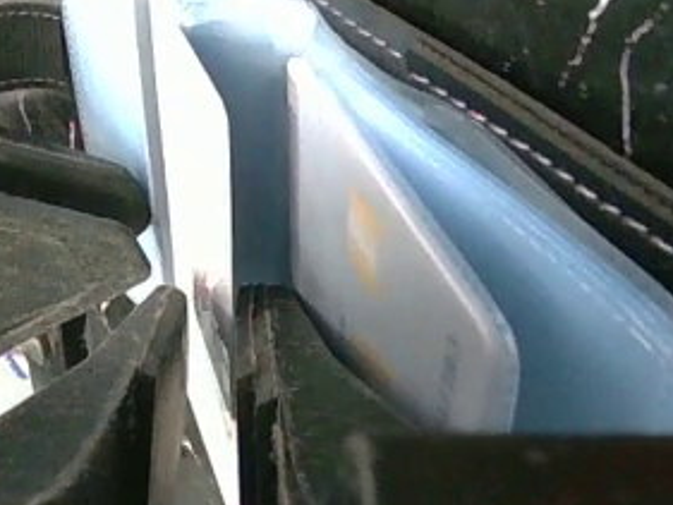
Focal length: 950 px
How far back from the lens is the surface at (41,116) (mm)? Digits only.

232

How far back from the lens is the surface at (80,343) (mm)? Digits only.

299

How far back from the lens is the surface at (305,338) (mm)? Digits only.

119

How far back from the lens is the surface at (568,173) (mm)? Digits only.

92

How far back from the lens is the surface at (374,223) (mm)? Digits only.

106

